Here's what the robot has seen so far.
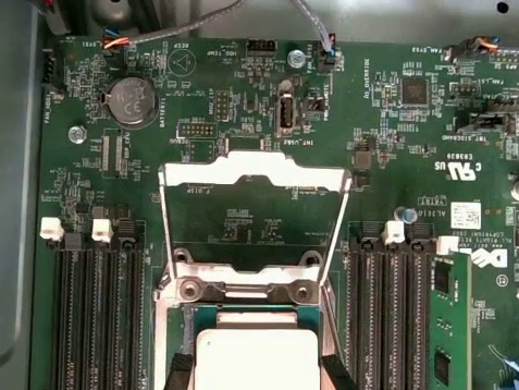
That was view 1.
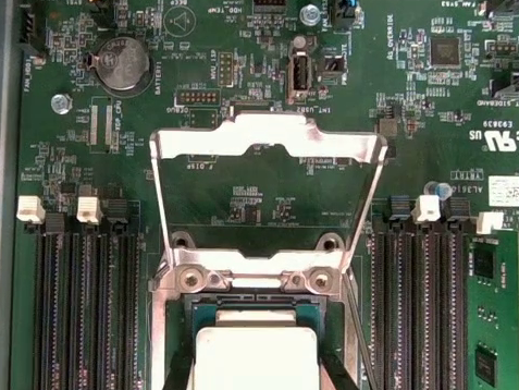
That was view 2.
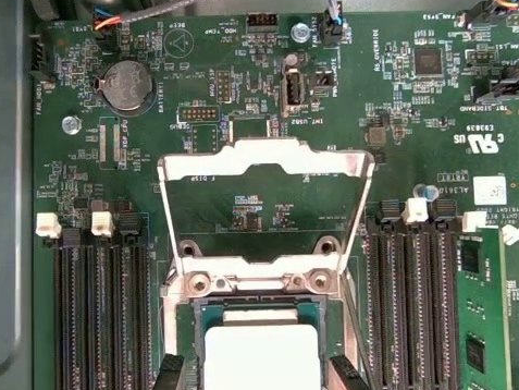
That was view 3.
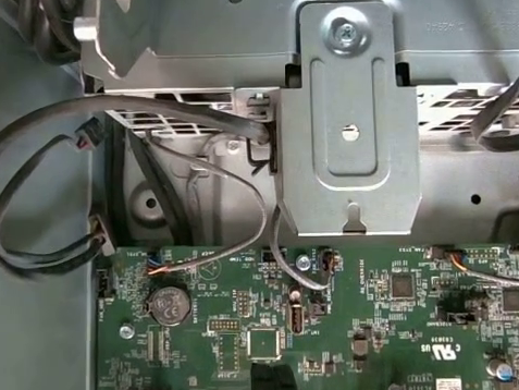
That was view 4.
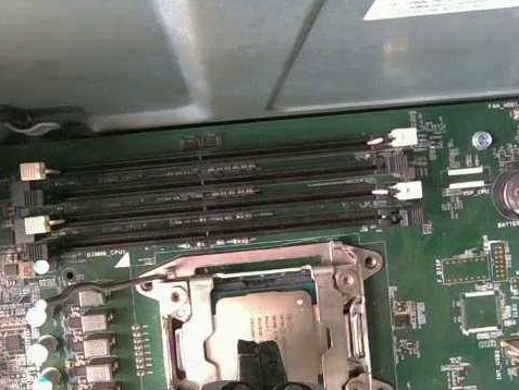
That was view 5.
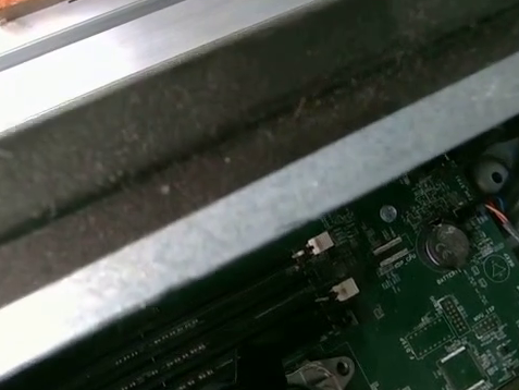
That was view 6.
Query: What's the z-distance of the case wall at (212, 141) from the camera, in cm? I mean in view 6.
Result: 3.9 centimetres
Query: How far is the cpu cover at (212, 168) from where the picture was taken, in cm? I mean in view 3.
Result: 16.8 centimetres
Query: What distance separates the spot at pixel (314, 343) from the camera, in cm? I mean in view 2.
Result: 15.0 centimetres
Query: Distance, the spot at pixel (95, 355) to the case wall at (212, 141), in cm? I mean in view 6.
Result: 15.9 centimetres
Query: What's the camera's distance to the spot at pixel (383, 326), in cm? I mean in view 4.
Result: 23.1 centimetres
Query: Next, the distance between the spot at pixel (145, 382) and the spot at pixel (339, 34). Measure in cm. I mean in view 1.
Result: 18.0 centimetres
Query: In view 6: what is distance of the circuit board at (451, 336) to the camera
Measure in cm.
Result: 19.0 centimetres
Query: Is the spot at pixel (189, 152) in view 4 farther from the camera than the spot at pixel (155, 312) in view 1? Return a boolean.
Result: true
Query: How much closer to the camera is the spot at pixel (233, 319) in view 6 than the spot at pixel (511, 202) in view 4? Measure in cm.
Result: 7.4 centimetres
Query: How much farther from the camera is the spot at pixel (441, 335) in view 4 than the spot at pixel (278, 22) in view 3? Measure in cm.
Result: 5.8 centimetres
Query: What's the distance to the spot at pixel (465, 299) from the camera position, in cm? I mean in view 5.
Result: 18.8 centimetres
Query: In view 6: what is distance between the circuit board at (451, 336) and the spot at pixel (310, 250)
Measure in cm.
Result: 7.4 centimetres
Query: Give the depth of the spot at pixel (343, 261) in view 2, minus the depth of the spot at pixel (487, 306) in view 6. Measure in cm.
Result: -3.4 centimetres
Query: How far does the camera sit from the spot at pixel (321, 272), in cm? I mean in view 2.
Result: 15.8 centimetres
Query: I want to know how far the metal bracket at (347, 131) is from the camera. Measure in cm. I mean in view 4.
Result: 15.2 centimetres
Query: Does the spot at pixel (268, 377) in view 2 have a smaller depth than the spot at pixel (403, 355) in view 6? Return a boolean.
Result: true
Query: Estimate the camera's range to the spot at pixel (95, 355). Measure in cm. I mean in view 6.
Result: 16.8 centimetres
